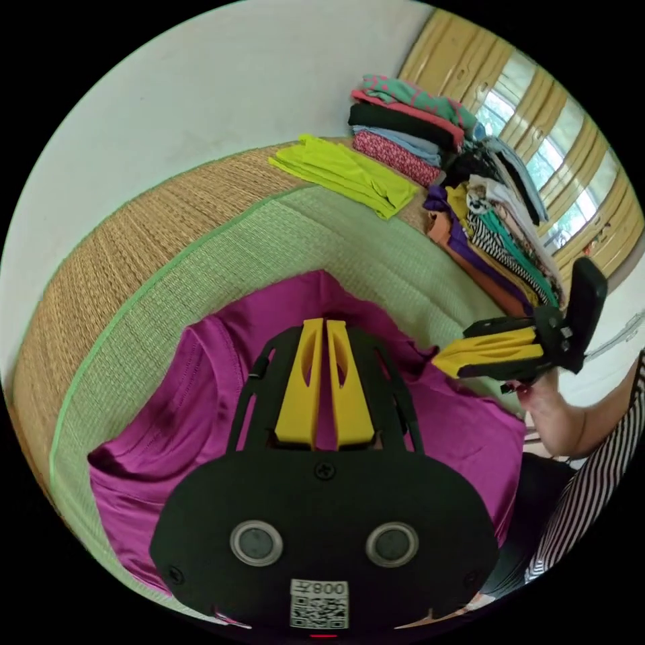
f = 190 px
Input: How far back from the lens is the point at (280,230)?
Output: It's roughly 25.3 centimeters from the lens.
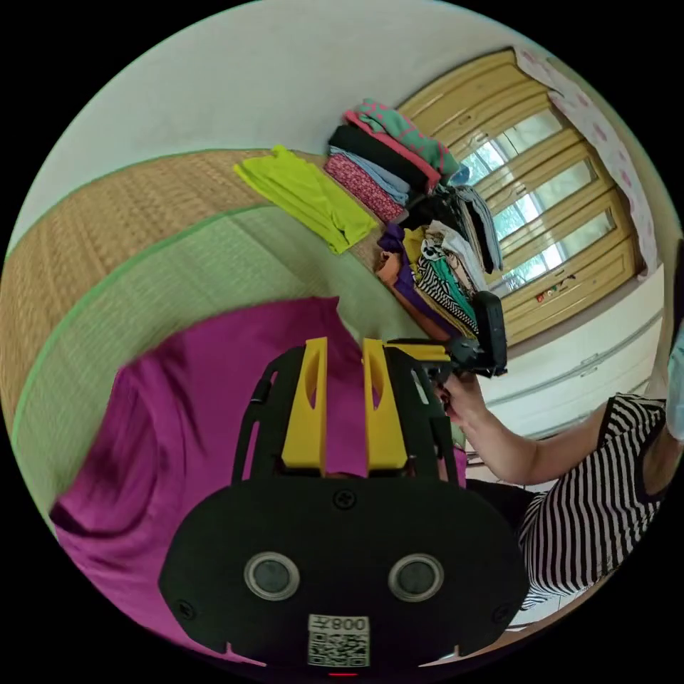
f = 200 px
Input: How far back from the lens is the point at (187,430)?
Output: It's roughly 14.0 centimeters from the lens.
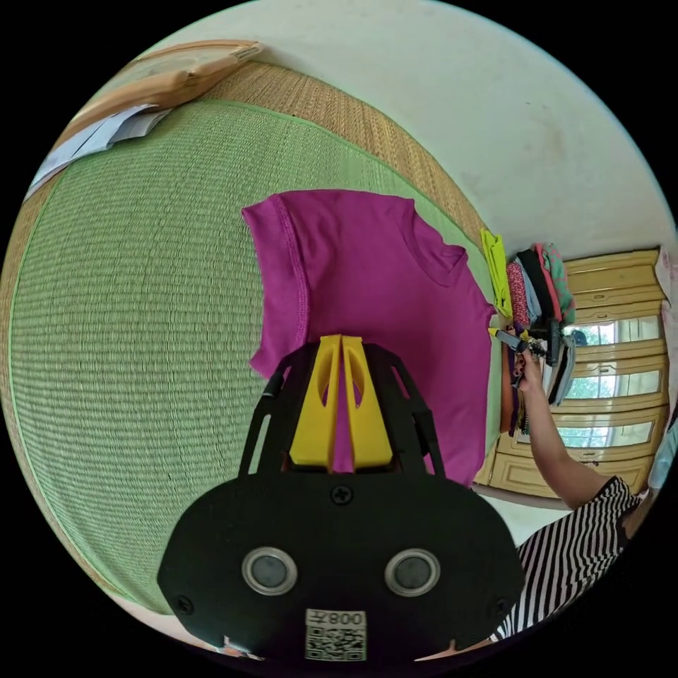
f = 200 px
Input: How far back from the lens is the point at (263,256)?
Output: It's roughly 11.1 centimeters from the lens.
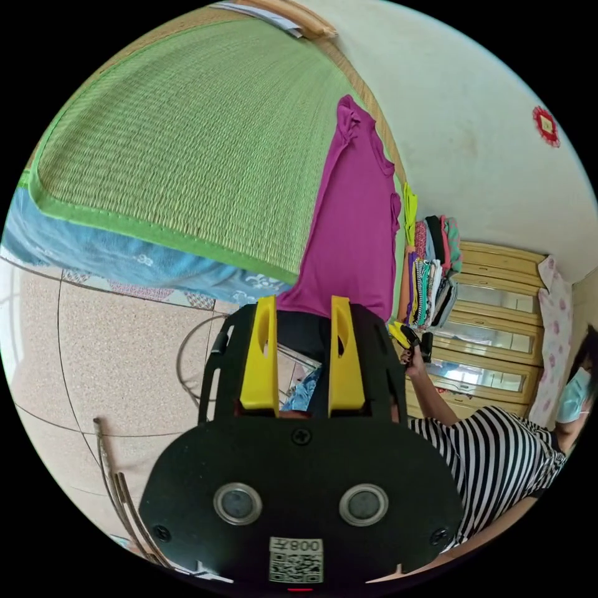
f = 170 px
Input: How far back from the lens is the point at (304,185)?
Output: It's roughly 23.2 centimeters from the lens.
